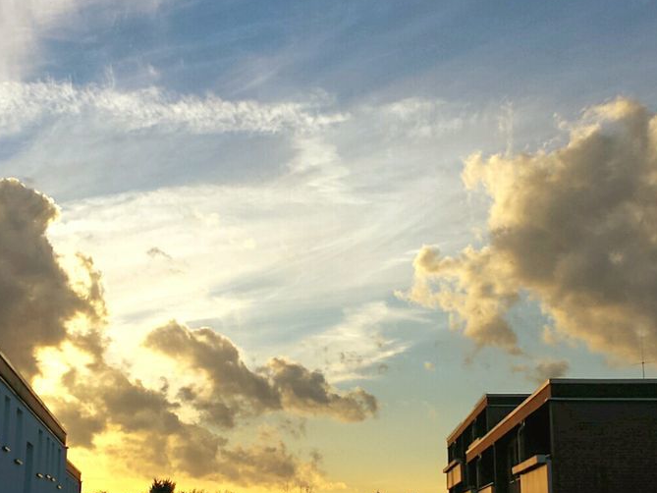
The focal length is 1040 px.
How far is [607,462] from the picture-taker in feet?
102

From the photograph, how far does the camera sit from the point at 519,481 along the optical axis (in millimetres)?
39707

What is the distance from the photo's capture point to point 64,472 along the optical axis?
49.4 m

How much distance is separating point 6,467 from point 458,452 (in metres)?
37.4

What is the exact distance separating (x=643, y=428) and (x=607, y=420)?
1.13 m

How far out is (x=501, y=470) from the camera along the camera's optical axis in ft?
144

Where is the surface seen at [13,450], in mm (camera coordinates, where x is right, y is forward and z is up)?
(-9428, 30774, -6094)

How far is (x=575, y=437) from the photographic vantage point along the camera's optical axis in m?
31.3

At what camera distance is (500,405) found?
50.8 metres

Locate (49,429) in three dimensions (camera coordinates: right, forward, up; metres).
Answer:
(-11.16, 41.23, -7.33)

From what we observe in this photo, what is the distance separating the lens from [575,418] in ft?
103

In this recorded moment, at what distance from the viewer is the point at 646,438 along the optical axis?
31386 millimetres

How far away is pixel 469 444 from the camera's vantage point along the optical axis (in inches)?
2234

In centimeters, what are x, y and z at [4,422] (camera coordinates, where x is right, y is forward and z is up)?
(-908, 2886, -494)
